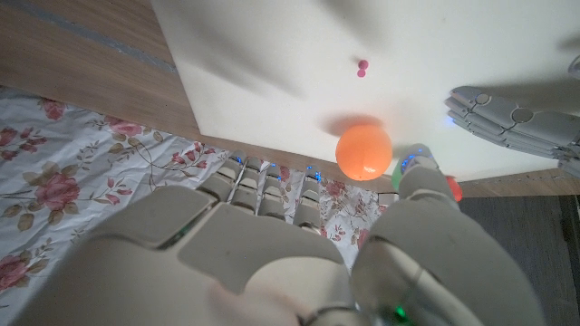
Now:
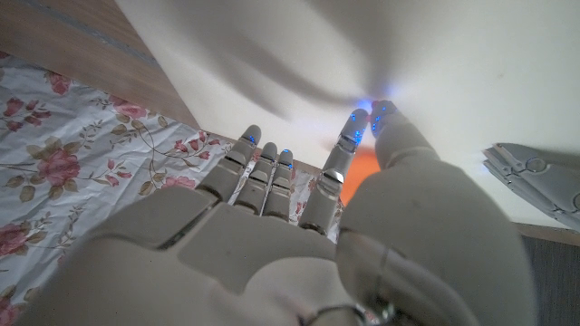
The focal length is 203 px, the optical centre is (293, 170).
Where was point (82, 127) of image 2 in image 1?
[78, 149]
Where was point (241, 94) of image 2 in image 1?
[248, 82]
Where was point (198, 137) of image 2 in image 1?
[193, 148]
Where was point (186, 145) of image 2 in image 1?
[183, 157]
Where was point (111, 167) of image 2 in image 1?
[110, 186]
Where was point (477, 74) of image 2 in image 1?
[429, 24]
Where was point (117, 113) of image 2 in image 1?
[113, 133]
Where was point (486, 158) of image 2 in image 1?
[448, 108]
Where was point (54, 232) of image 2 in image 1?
[56, 258]
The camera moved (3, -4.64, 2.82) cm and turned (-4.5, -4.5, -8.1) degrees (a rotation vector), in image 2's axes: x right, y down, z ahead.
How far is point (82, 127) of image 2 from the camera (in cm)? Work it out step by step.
Same point in image 1: (78, 149)
Lens distortion: small
With the camera's turn undone = (78, 149) rotated by (4.5, 4.5, 8.1) degrees = (112, 108)
Shift in x = 112 - 82 = 30 px
Pixels from centre = 112 - 293 = -181 px
Depth = (focal length × move right - pixels from centre × move ahead) / shift = (203 × 3 - (-181) × 2.82) / 30 = (609 - (-510.42)) / 30 = 1119.42 / 30 = 37.3 cm
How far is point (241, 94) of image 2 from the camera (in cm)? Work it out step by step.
Same point in image 1: (248, 82)
Lens distortion: small, but non-square pixels can throw off triangulation
Estimated depth ≈ 18.9 cm
